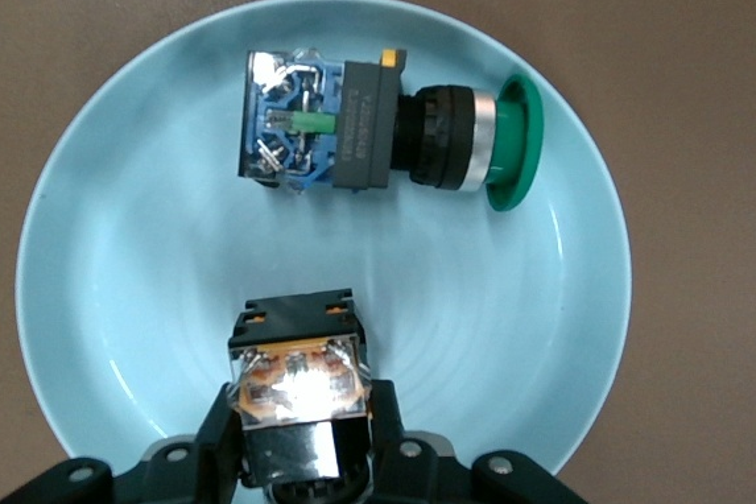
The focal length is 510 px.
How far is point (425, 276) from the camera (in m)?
0.171
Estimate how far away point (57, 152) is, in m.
0.139
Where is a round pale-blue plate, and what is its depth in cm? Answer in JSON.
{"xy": [496, 313], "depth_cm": 17.5}
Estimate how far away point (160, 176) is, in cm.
15.9
